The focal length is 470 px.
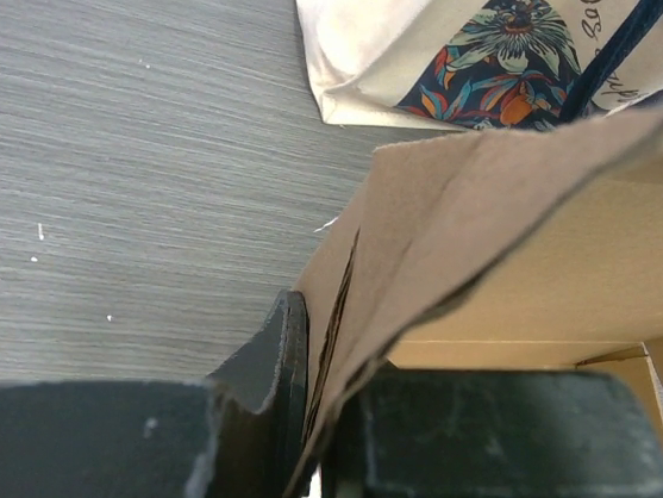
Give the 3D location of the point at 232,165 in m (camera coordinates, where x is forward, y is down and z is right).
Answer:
(0.335, -0.060, -0.071)

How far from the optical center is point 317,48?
0.358 meters

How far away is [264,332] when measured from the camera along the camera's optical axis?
10.9 centimetres

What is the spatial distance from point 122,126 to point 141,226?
7.5 centimetres

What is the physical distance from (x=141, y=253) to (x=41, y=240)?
0.057m

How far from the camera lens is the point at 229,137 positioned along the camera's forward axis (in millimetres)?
342

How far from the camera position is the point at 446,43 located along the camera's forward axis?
12.65 inches

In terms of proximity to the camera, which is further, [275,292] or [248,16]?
[248,16]

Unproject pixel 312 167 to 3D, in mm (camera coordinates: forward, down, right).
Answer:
(358, -62, -15)

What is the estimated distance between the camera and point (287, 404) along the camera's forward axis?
71 mm

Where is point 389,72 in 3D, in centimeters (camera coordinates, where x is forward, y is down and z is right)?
(33.6, -12.7, 4.2)

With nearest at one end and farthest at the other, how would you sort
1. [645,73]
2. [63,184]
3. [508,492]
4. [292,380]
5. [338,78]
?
[508,492], [292,380], [645,73], [63,184], [338,78]

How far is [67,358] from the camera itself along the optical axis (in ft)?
0.847

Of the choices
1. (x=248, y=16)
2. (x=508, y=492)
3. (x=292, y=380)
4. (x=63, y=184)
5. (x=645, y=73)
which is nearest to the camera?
(x=508, y=492)

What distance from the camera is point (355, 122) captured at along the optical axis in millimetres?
385

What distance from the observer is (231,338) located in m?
0.294

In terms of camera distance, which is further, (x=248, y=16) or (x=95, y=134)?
(x=248, y=16)

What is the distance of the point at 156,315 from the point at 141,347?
0.069 ft

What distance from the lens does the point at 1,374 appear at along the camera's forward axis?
0.245 metres

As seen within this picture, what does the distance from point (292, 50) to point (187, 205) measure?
0.169 m

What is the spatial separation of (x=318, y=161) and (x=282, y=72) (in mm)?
83

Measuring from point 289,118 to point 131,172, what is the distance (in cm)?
12.7

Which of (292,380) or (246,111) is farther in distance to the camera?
(246,111)
